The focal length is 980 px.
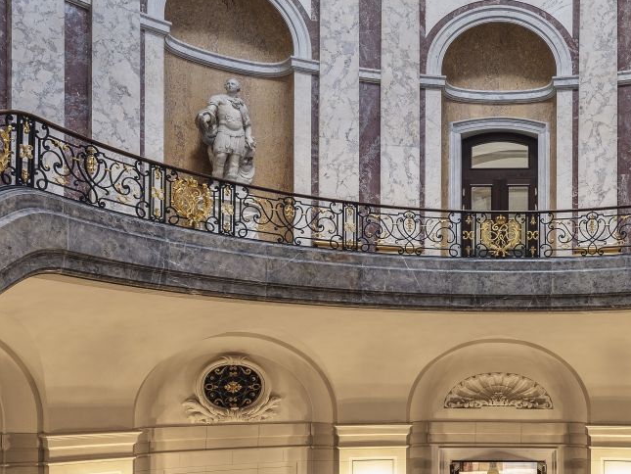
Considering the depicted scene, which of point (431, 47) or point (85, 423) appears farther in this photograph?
point (431, 47)

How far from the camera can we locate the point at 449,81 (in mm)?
15433

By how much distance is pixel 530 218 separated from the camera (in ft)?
37.1

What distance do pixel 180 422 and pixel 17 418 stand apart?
2.01 meters

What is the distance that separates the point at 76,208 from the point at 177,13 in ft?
23.3

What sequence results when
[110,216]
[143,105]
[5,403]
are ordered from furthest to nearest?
[143,105], [5,403], [110,216]

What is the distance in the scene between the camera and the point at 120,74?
13.3 m

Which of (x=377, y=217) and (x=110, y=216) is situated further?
(x=377, y=217)

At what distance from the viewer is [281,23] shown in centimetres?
1499

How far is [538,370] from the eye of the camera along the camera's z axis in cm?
1308

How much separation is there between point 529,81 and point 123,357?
764cm

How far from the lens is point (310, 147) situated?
47.9ft

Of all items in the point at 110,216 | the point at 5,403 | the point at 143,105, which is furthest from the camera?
the point at 143,105

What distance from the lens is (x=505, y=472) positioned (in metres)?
31.1

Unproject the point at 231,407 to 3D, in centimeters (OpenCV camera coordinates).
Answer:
(-101, 218, 1299)

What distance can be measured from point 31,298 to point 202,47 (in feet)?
21.0

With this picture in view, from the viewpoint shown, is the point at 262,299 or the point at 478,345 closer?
the point at 262,299

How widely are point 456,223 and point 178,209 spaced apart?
18.0ft

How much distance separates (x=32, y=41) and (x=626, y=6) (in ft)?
27.1

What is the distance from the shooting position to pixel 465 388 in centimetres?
1343

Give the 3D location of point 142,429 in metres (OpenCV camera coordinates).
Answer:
(-2.01, 2.32, 12.49)

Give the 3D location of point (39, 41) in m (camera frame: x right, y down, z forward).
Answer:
(-3.24, -2.37, 12.72)

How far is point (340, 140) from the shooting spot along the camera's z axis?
575 inches
